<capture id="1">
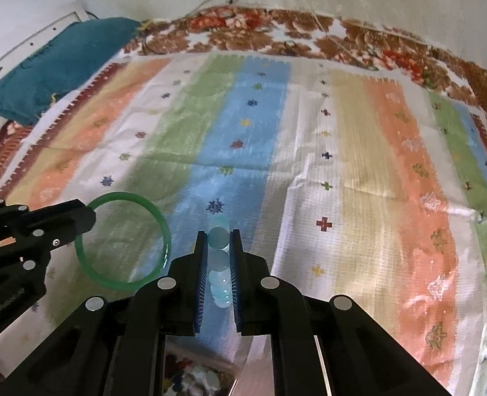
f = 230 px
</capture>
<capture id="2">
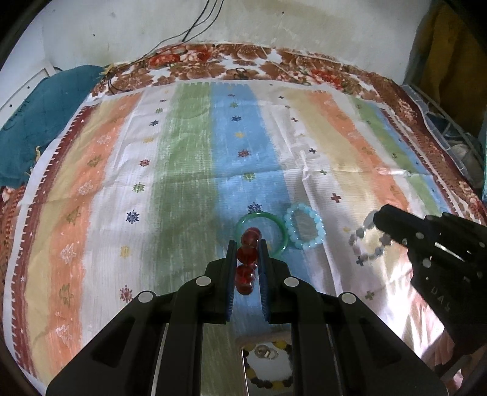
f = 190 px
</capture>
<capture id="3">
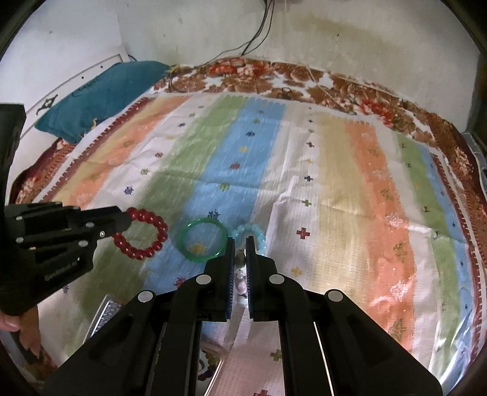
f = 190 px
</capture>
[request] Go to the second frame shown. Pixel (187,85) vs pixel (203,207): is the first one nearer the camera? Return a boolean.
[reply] false
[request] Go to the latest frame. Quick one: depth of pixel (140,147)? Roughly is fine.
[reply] 41 centimeters
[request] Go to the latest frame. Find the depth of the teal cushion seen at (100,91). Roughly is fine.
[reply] 51 centimeters
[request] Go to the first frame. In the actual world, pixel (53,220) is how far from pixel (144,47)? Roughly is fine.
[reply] 81 centimeters
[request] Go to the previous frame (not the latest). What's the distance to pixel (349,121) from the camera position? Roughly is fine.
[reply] 48 centimeters
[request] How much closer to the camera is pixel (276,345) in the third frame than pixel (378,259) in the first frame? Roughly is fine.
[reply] 8 centimeters
